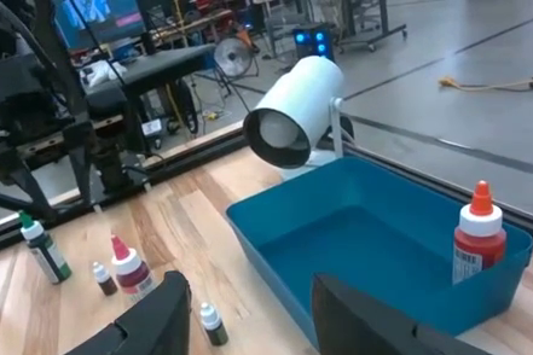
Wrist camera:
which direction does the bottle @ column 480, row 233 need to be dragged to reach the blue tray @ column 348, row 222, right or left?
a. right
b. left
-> b
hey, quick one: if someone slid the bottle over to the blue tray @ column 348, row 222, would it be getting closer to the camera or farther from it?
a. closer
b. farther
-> b
